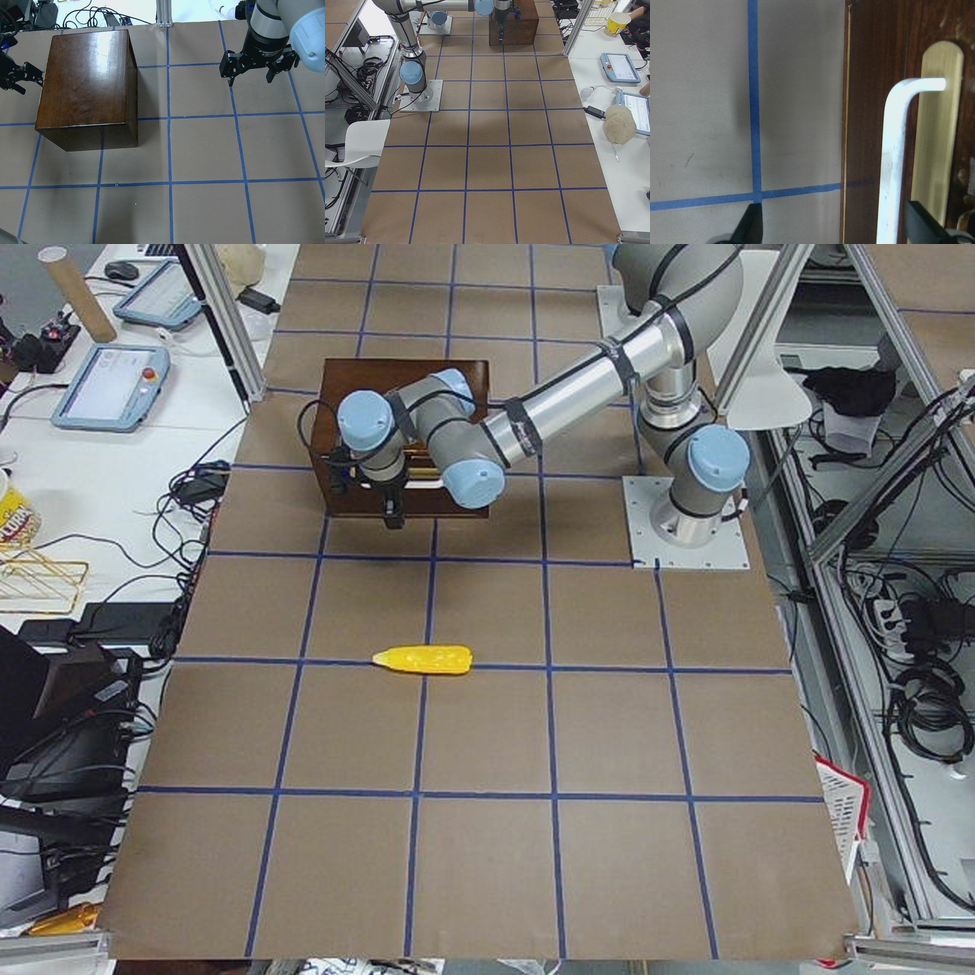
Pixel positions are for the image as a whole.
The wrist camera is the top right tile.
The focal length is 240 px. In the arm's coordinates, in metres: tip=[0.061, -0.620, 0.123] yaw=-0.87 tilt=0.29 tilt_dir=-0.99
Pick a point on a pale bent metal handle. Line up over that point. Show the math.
Pale bent metal handle: at (891, 168)
Where the gripper would land: (793, 155)
Gap right in the picture: about 0.028 m
Gap up in the picture: about 0.032 m (measured in the arm's xy plane; from this camera angle, the point appears below the landing spot)
Picture right, in the arm's axes = (cos(yaw), sin(yaw)) = (cos(-0.87), sin(-0.87)) = (0.645, -0.764)
Picture up, in the arm's axes = (-sin(yaw), cos(yaw)) = (0.764, 0.645)
Move = gap right * picture right + gap up * picture up = 0.028 * (0.645, -0.764) + 0.032 * (0.764, 0.645) = (0.043, -0.001) m
Target = tip + move = (0.061, -0.620) + (0.043, -0.001) = (0.104, -0.621) m
Length of the move = sqrt(0.043^2 + (-0.001)^2) = 0.043 m
Lined up before the move (within 0.02 m)? 0.043 >= 0.02, so no
